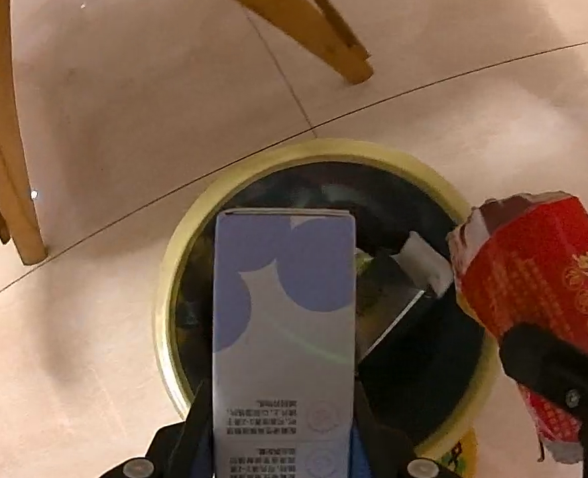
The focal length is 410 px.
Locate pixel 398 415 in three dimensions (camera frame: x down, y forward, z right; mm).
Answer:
(150, 322, 92)

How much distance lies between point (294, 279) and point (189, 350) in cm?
21.3

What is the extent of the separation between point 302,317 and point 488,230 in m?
0.082

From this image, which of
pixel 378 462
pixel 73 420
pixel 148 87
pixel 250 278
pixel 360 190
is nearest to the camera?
pixel 378 462

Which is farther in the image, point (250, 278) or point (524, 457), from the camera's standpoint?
point (524, 457)

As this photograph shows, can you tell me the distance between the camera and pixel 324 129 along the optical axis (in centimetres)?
55.2

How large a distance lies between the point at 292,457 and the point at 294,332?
0.034 m

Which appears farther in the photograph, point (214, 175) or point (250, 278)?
point (214, 175)

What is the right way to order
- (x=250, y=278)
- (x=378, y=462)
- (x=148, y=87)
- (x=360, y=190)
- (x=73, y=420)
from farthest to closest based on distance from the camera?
(x=148, y=87), (x=73, y=420), (x=360, y=190), (x=250, y=278), (x=378, y=462)

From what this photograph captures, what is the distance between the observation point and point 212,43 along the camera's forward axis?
570 millimetres

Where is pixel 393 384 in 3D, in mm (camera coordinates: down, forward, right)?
(130, 348, 92)

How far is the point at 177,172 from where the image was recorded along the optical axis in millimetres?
537

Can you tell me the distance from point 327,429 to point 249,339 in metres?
0.032

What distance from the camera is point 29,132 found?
1.779ft

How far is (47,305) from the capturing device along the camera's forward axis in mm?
502

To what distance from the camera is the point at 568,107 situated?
1.881 feet

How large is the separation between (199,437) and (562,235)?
135 mm

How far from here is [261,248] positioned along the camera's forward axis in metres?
0.106

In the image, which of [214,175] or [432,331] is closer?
[432,331]

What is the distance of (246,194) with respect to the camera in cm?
28.9

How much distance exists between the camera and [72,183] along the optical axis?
0.531 m

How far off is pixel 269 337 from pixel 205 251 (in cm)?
20.2

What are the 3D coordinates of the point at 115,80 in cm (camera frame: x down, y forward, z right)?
(-25.1, 55.7, -27.1)
